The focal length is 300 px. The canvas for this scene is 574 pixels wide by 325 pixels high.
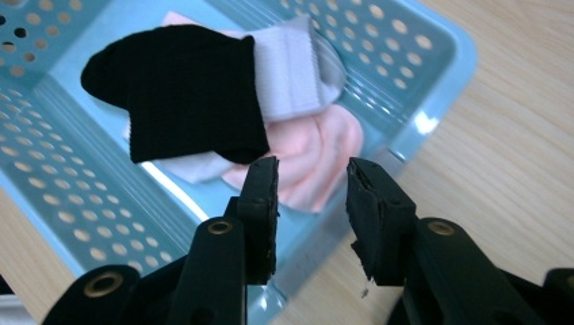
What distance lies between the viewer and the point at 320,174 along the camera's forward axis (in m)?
0.197

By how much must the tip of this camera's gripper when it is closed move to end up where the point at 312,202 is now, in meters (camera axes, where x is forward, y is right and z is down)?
(0.084, 0.008, 0.020)

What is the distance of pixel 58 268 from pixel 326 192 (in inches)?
8.85

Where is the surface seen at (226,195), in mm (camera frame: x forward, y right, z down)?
(223, -45, 25)

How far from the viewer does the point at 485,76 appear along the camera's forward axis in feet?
0.692

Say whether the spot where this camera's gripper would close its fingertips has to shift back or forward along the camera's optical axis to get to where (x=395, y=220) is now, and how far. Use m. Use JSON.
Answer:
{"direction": "back", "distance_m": 0.040}

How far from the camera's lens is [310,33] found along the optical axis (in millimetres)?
200

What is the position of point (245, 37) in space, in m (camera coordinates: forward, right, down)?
(0.207, -0.029, -0.088)

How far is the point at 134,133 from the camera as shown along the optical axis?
0.199 m

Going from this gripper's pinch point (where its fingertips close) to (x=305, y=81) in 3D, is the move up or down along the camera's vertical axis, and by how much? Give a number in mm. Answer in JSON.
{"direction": "up", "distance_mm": 60}

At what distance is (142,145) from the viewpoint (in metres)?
0.198

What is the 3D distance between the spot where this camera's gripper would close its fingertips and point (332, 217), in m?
0.028

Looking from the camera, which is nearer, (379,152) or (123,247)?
(379,152)

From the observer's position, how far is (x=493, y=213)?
196 mm

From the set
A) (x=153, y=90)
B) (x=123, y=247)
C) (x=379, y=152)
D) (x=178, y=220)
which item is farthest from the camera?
(x=178, y=220)

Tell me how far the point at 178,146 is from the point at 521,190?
232mm

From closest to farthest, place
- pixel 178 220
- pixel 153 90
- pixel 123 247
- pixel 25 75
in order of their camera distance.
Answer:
pixel 123 247 → pixel 153 90 → pixel 178 220 → pixel 25 75

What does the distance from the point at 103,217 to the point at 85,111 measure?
11.7 centimetres

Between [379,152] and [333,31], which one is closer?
[379,152]

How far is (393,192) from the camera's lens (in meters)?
0.079

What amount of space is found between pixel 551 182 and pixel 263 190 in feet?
0.705

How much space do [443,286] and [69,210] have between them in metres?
0.197

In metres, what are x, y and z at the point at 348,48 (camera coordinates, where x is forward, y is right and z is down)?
(0.205, 0.043, -0.080)

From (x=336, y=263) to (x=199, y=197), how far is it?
11.3 centimetres

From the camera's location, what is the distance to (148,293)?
0.060 m

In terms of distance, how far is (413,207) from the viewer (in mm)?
72

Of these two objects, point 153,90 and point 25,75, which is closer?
point 153,90
